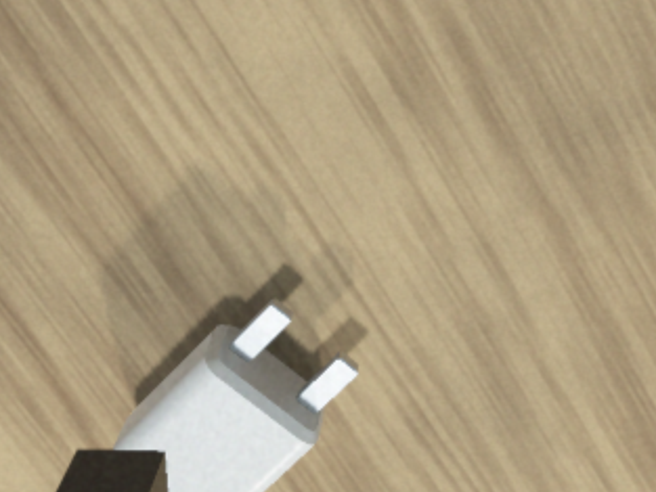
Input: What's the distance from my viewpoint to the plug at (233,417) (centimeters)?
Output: approx. 31.0 centimeters
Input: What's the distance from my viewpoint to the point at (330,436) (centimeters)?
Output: approx. 33.6 centimeters
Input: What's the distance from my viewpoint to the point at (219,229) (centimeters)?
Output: approx. 31.3 centimeters
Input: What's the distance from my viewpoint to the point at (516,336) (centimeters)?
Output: approx. 31.5 centimeters
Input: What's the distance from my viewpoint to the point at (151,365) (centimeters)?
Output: approx. 33.3 centimeters
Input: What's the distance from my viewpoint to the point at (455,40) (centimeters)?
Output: approx. 28.2 centimeters
